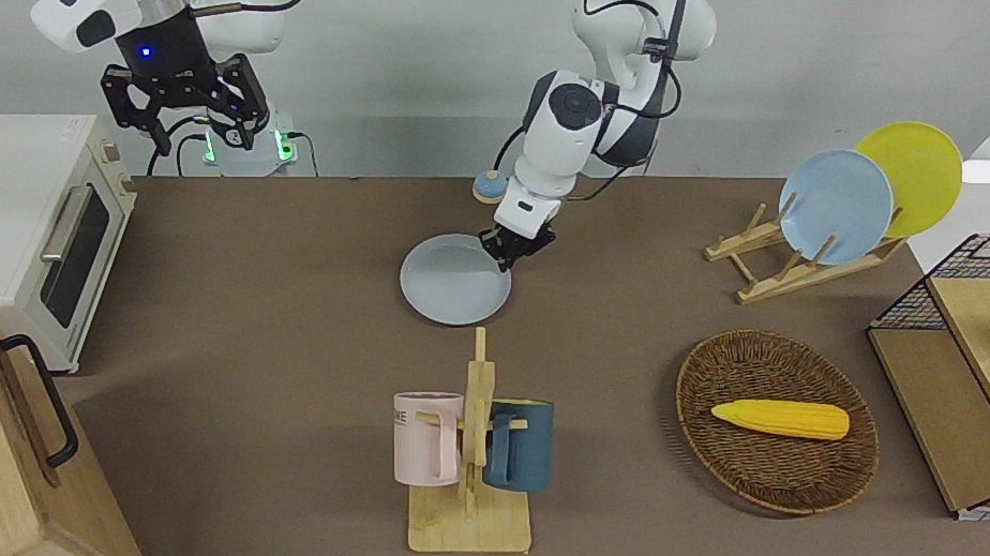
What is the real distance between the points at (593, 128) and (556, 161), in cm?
6.1
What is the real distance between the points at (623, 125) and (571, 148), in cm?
10.7
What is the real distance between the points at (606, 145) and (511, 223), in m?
0.171
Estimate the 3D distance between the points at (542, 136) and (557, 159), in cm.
3.6
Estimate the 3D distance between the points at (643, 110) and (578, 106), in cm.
12.3
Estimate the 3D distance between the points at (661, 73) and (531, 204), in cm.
24.4
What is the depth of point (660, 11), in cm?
85.9
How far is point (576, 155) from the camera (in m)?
0.849
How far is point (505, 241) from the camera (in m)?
1.030
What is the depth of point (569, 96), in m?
0.827
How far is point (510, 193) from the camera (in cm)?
92.1
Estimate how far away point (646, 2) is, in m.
0.863
